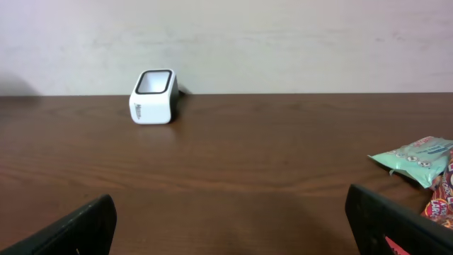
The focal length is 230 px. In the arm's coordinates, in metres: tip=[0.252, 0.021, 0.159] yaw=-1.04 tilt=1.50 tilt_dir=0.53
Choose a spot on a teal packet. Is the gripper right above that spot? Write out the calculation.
Teal packet: at (417, 160)
Spot straight below the gripper: below the picture
Gap right in the picture ~ 0.259 m
Gap up in the picture ~ 0.188 m
Picture right, in the arm's axes = (cos(yaw), sin(yaw)) = (cos(-1.04), sin(-1.04)) = (0.506, -0.862)
Picture up, in the arm's axes = (-sin(yaw), cos(yaw)) = (0.862, 0.506)
Move = gap right * picture right + gap up * picture up = 0.259 * (0.506, -0.862) + 0.188 * (0.862, 0.506) = (0.293, -0.128) m
Goal = tip + move = (0.252, 0.021) + (0.293, -0.128) = (0.545, -0.107) m
Distance to move = sqrt(0.293**2 + (-0.128)**2) = 0.320 m
Lined up (within 0.02 m)? 0.320 >= 0.02, so no
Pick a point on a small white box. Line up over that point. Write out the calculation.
Small white box: at (153, 99)
Spot straight below the gripper: below the picture
Gap right in the picture ~ -0.156 m
Gap up in the picture ~ 0.377 m
Picture right, in the arm's axes = (cos(yaw), sin(yaw)) = (cos(-1.04), sin(-1.04)) = (0.506, -0.862)
Picture up, in the arm's axes = (-sin(yaw), cos(yaw)) = (0.862, 0.506)
Move = gap right * picture right + gap up * picture up = -0.156 * (0.506, -0.862) + 0.377 * (0.862, 0.506) = (0.246, 0.325) m
Goal = tip + move = (0.252, 0.021) + (0.246, 0.325) = (0.498, 0.346) m
Distance to move = sqrt(0.246**2 + 0.325**2) = 0.408 m
Already lined up (within 0.02 m)? 0.408 >= 0.02, so no
